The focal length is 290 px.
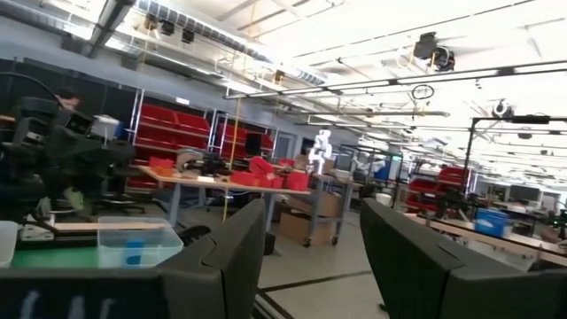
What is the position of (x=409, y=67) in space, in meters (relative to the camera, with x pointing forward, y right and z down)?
(4.361, 1.911, -1.435)

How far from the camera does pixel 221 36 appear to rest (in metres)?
4.00

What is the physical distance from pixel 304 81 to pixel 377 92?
1316 mm

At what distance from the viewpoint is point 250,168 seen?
3.08 meters

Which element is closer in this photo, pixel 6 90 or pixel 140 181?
pixel 6 90

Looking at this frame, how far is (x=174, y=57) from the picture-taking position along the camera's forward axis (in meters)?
4.49

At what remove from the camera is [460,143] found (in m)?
4.85

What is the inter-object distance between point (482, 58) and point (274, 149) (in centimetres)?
332.2

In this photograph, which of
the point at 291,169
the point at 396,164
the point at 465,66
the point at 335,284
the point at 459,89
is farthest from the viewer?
the point at 396,164

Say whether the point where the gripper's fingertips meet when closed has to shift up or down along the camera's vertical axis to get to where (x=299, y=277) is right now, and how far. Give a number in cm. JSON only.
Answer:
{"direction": "down", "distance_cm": 105.7}

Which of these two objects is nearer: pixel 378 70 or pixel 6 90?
pixel 6 90

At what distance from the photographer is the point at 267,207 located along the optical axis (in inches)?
130.39

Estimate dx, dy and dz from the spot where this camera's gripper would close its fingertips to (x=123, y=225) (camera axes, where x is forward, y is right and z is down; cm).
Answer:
(53.6, -37.5, 12.6)

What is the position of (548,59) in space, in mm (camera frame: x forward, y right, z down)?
(3498, 3247, -1253)

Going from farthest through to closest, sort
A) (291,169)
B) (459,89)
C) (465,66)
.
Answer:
(459,89) → (465,66) → (291,169)

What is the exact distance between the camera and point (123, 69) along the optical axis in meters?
4.22

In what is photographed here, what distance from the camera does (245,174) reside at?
292.3 centimetres

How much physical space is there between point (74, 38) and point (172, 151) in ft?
6.67

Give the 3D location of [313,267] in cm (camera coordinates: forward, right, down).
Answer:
(297.3, 29.5, 109.6)

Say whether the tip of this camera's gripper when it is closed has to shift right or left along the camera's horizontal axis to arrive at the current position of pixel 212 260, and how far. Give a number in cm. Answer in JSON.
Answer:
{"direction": "left", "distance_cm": 2.6}

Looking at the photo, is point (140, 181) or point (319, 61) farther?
point (319, 61)

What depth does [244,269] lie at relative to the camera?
0.239 ft

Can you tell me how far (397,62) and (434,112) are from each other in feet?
3.89

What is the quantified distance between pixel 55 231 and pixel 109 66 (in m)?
4.34

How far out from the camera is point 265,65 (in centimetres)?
493.1

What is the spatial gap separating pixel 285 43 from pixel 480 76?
278.5 centimetres

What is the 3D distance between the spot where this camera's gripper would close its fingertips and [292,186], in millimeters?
3087
